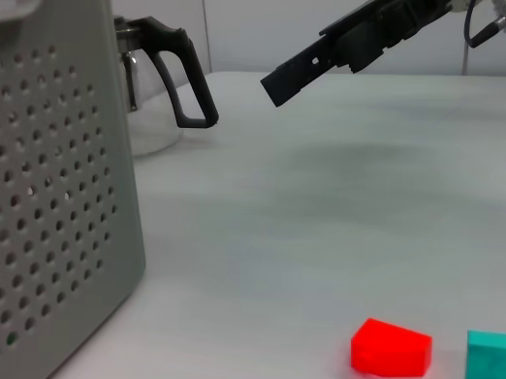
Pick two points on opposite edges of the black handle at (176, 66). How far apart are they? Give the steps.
True size ~ 10.6 cm
Edges: (153, 19), (206, 127)
Size in pixels = sqrt((206 - 153)**2 + (127 - 19)**2) = 120 px
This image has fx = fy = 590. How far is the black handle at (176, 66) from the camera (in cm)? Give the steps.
Depth = focal length * true size / size in pixels = 590 * 10.6 / 120 = 52.1 cm
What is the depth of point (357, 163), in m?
0.519
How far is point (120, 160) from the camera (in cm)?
30.2
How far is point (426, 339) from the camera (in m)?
0.265
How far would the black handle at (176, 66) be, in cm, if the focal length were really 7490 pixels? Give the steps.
Depth = focal length * true size / size in pixels = 7490 * 10.6 / 120 = 661.6 cm
